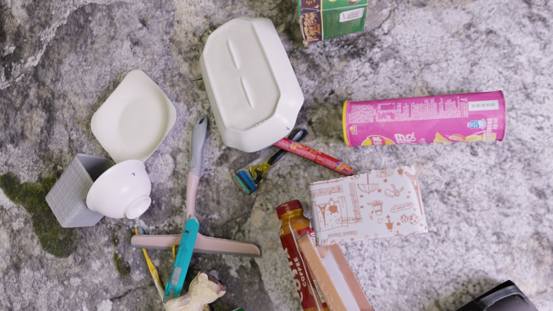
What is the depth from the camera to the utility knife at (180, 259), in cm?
66.0
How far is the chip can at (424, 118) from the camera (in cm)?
56.7
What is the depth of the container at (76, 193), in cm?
74.5
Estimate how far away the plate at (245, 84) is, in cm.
67.0
